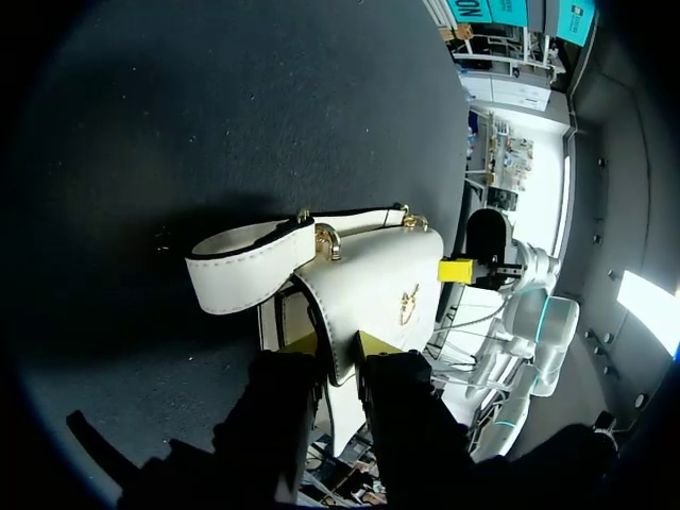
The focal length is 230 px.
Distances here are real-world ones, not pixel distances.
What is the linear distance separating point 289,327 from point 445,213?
0.419 m

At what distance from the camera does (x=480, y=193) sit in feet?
12.619

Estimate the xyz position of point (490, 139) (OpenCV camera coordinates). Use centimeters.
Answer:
(309.2, -233.0, 341.4)

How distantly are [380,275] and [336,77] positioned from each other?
0.422 ft

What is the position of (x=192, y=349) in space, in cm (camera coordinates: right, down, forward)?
(-7.1, 4.6, 8.4)

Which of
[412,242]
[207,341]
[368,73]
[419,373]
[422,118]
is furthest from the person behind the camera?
[422,118]

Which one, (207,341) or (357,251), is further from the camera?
(357,251)

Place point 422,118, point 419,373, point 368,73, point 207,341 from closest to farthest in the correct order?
1. point 419,373
2. point 207,341
3. point 368,73
4. point 422,118

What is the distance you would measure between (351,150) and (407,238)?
0.086 meters

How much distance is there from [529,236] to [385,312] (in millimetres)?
5294

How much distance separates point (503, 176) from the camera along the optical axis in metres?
3.704

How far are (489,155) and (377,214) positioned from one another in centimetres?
490.6

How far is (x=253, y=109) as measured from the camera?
8.0cm

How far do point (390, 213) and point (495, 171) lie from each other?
5167 mm

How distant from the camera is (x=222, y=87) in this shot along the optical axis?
2.53 inches

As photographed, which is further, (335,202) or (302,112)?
(335,202)

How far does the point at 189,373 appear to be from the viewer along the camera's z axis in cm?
8.3

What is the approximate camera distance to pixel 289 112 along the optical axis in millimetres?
95

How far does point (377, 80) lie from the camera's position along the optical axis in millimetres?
141

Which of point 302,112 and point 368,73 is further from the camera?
point 368,73

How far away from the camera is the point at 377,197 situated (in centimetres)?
18.5

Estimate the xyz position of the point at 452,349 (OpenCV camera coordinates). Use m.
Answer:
(2.497, 2.125, 4.226)

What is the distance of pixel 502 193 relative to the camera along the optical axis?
360.4cm
